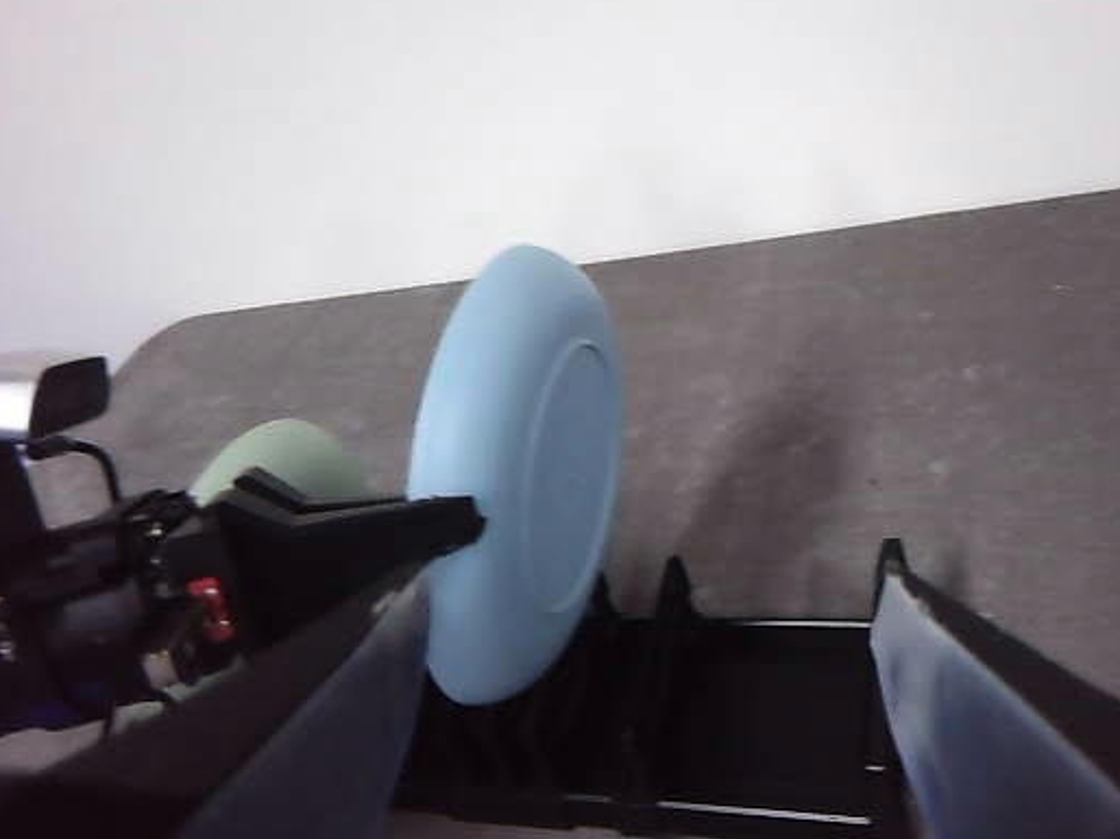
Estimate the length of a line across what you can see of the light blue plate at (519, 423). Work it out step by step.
Physical span: about 18.6 cm
Opposite edges: (488, 701), (538, 248)
Span in the image = sqrt((538 - 488)^2 + (701 - 248)^2) = 456 px
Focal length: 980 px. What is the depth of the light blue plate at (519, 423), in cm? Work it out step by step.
Distance from the camera = focal length * physical span / span in the image = 980 * 18.6 / 456 = 40.0 cm
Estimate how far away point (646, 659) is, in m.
0.46
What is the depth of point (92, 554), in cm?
33.4
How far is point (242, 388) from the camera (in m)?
0.92
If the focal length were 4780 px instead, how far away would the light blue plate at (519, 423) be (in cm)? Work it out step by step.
Distance from the camera = focal length * physical span / span in the image = 4780 * 18.6 / 456 = 195.0 cm
